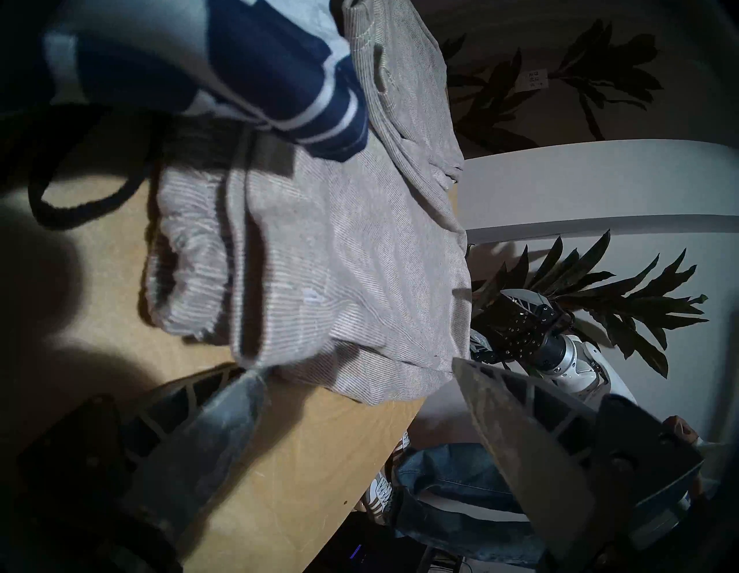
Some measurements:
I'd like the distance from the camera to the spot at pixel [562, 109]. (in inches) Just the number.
36.4

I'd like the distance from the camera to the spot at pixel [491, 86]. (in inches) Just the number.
37.4

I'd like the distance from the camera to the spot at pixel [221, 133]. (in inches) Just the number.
3.2

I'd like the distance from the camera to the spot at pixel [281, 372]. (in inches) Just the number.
4.7

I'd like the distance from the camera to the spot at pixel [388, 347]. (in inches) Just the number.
6.3

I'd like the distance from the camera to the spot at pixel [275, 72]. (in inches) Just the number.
1.6

